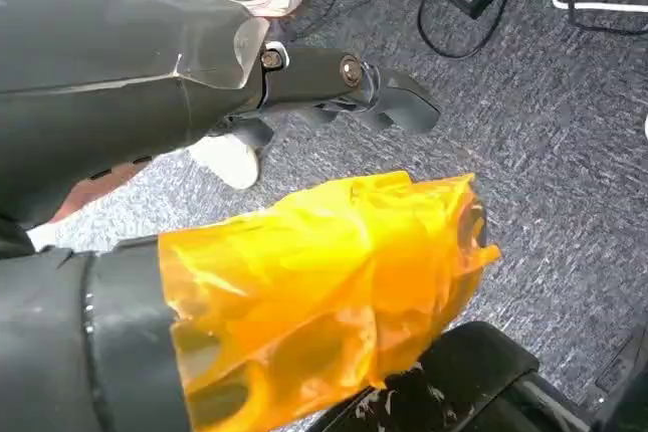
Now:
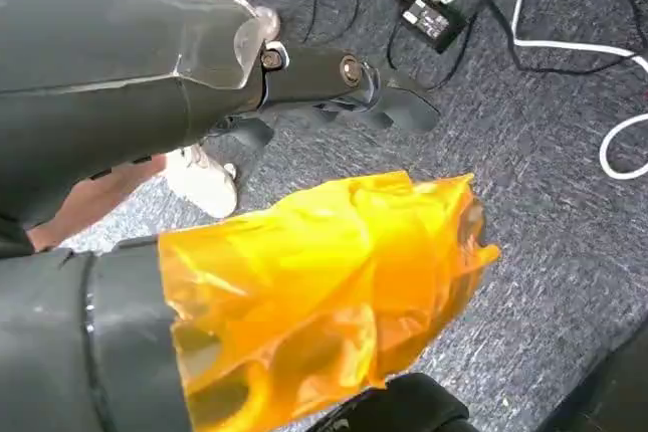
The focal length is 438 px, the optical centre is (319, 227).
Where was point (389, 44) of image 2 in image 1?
[420, 10]
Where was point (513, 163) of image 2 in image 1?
[550, 134]
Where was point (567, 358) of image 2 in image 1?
[598, 337]
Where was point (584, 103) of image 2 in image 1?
[630, 71]
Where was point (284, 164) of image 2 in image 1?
[308, 135]
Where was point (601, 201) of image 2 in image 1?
[644, 175]
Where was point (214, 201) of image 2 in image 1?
[235, 172]
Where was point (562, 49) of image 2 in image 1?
[609, 11]
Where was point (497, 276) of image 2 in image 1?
[528, 252]
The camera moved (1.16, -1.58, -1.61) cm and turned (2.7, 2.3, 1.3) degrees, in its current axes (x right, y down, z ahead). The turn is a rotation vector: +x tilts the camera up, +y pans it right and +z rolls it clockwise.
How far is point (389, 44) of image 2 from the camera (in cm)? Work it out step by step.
Match in image 1: (420, 10)
Lens distortion: small
Corrected for the turn = (420, 10) rotated by (-2.7, -2.3, -1.3) degrees = (395, 35)
Disparity in y = 35 − 44 = -9 px, too small to triangulate
Depth ≈ 94.8 cm
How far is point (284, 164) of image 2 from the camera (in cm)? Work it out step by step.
Match in image 1: (308, 135)
Lens distortion: small
Corrected for the turn = (308, 135) rotated by (-2.7, -2.3, -1.3) degrees = (289, 157)
Disparity in y = 157 − 164 = -7 px, too small to triangulate
Depth ≈ 105.4 cm
